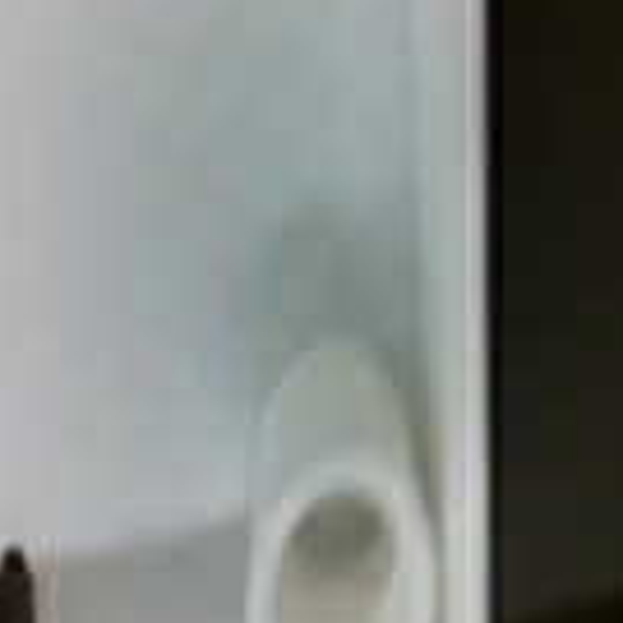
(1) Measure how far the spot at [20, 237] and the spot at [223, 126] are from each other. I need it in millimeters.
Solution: 43 millimeters.
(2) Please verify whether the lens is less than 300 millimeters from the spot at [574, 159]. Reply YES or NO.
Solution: YES.
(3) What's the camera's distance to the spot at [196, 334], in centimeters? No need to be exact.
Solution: 15 centimeters.
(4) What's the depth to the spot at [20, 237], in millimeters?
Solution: 145 millimeters.
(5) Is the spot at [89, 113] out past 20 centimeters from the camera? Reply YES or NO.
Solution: NO.
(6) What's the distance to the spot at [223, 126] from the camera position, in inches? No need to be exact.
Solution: 6 inches.
